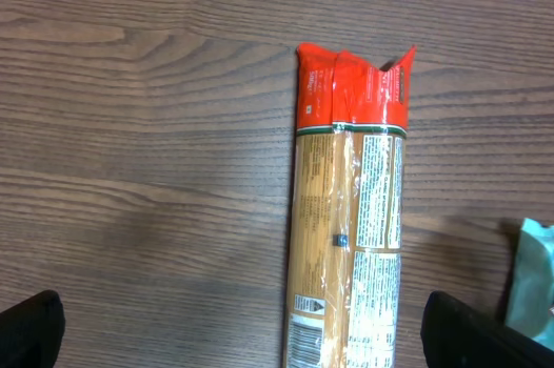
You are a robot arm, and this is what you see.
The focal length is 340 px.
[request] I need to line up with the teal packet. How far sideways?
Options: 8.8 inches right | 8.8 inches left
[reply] 8.8 inches right
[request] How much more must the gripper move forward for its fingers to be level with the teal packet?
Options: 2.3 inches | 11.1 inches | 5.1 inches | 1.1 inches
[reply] 5.1 inches
